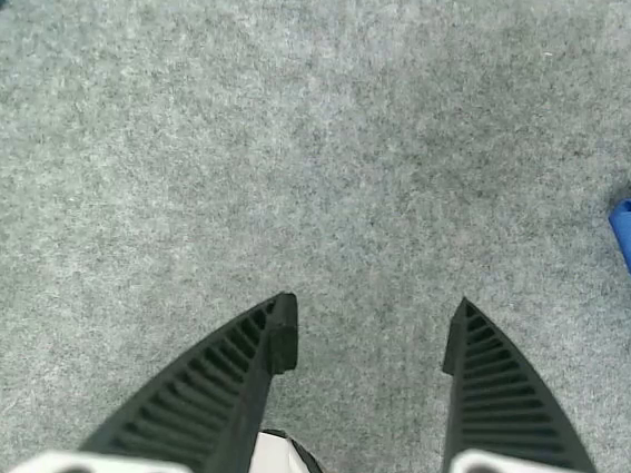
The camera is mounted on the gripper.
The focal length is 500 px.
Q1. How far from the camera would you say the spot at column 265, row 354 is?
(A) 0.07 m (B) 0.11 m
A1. B

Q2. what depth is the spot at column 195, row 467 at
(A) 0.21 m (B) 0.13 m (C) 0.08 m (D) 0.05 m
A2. C

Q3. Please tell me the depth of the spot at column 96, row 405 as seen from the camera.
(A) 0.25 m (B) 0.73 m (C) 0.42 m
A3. A

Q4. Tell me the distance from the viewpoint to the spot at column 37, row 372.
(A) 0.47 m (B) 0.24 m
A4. B

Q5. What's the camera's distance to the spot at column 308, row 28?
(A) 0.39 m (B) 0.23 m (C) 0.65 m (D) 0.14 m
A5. B

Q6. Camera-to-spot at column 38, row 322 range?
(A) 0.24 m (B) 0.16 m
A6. A

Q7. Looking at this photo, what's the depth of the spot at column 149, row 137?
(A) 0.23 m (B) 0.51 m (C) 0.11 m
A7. A

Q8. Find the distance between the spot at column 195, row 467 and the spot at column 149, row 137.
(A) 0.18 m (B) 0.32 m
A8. A

